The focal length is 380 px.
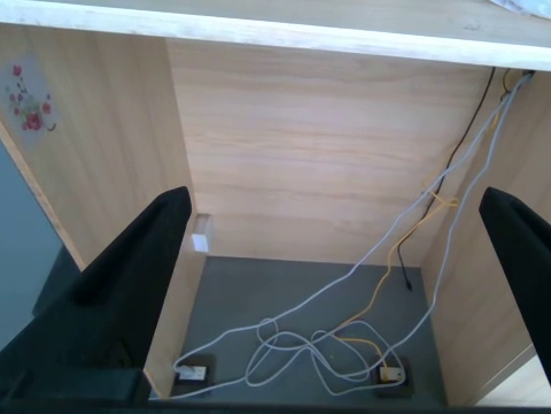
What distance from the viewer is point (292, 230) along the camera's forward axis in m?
1.187

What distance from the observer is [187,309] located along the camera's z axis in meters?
1.119

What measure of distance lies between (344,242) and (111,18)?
3.245 feet

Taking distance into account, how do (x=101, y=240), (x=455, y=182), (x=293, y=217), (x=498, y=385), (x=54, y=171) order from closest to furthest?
(x=54, y=171) < (x=101, y=240) < (x=498, y=385) < (x=455, y=182) < (x=293, y=217)

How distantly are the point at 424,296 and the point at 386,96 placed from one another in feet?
2.175

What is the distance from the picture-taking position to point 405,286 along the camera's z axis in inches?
47.62

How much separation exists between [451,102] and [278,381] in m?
0.829

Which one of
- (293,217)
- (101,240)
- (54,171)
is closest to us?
(54,171)

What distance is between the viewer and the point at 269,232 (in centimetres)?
120.3

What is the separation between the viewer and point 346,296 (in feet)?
3.912

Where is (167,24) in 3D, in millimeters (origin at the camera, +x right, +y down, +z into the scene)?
(-82, -140, 314)

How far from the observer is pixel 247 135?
96.1 cm

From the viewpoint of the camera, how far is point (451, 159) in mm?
953

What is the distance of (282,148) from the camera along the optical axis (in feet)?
3.219

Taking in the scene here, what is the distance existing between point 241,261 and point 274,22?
1.037 m

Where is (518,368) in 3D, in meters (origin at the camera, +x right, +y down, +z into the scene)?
(0.483, 0.321, 0.725)

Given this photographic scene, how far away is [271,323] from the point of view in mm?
1141

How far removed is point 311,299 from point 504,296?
1.831 feet

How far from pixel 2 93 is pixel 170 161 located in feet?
1.538

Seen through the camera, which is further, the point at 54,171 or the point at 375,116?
the point at 375,116

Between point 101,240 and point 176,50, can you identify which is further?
point 176,50

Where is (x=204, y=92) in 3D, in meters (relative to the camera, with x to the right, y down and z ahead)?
(-0.152, -0.250, 0.890)

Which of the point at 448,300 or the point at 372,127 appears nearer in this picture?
the point at 372,127
